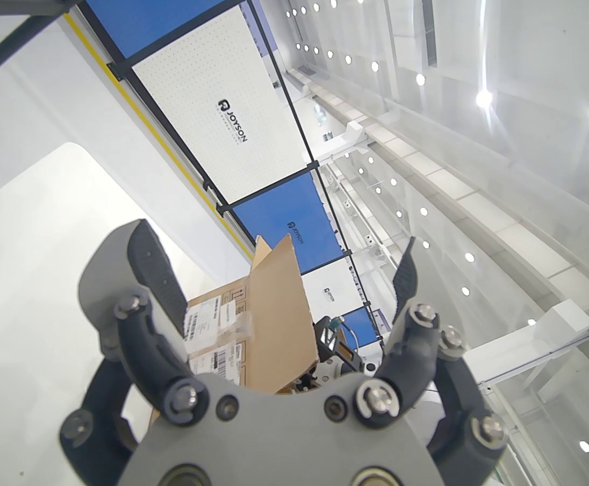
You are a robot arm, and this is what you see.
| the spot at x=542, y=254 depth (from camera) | 6.73 m. |
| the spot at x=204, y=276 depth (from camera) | 0.66 m. |
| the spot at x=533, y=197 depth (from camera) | 6.92 m. |
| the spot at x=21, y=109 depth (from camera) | 0.94 m. |
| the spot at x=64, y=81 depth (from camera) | 1.24 m. |
